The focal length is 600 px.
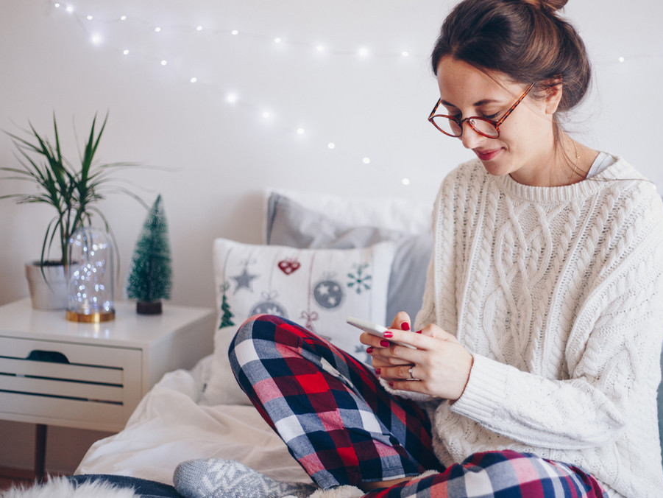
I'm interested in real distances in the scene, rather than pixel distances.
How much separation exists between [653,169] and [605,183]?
77 centimetres

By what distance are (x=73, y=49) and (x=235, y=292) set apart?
1.08 m

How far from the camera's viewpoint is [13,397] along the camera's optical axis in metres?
1.68

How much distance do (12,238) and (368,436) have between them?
1.64 m

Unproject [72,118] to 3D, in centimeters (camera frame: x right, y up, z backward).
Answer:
(-86, 43, -207)

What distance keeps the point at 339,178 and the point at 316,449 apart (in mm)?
1028

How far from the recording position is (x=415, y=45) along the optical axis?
5.84ft

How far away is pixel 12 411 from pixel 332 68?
4.35ft

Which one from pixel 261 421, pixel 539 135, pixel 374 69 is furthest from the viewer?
pixel 374 69

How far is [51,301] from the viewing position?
188 cm

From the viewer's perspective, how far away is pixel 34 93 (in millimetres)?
2083

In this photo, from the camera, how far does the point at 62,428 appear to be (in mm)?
2115

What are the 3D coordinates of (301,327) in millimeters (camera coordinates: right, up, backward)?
(-55, -146, -1129)

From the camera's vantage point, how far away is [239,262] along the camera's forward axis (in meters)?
1.58

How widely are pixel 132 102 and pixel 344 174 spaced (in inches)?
29.3

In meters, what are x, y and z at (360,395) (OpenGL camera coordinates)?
(0.05, -0.27, -1.09)

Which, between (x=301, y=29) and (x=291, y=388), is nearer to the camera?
(x=291, y=388)

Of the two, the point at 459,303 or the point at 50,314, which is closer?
the point at 459,303

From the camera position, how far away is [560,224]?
41.3 inches

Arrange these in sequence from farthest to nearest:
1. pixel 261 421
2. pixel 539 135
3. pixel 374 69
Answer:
pixel 374 69 → pixel 261 421 → pixel 539 135

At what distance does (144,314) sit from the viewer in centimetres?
185

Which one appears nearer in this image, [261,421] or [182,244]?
[261,421]

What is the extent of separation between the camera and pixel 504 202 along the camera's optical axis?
1.14m
